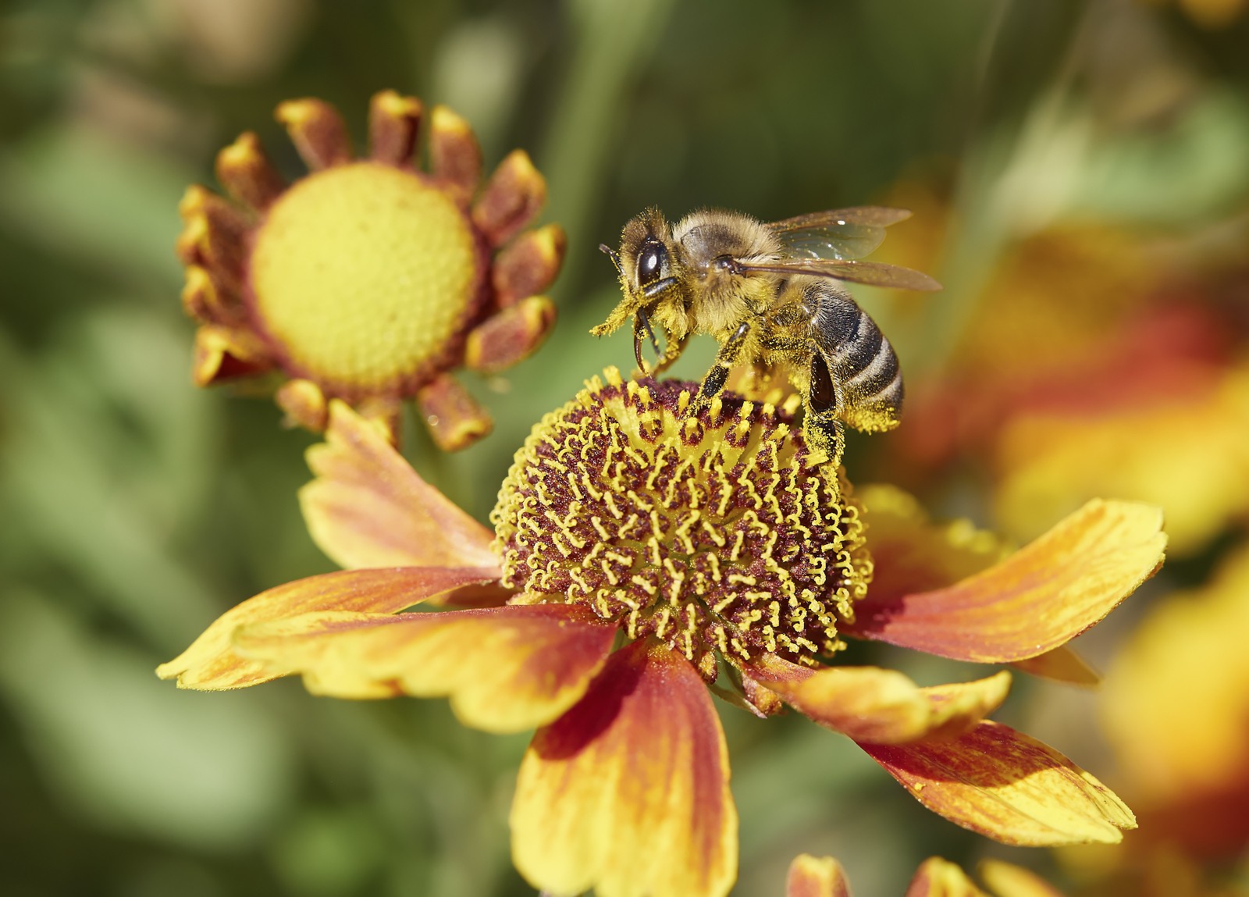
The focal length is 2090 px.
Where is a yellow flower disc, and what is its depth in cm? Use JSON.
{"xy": [684, 524], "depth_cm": 9.1}
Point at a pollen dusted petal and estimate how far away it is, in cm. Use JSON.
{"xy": [445, 657], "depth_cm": 8.0}
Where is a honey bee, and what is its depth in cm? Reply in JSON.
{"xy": [771, 306], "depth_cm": 10.0}
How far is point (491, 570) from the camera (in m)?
0.10
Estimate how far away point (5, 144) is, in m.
0.13
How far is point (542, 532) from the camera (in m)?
0.09
